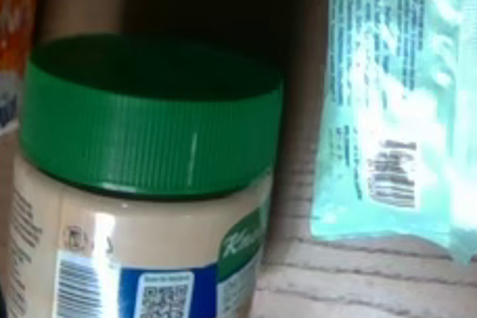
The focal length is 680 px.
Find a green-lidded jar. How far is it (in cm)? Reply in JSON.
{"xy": [153, 109], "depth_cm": 14.9}
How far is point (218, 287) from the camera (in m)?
0.167
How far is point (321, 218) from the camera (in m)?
0.208
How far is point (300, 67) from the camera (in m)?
0.208
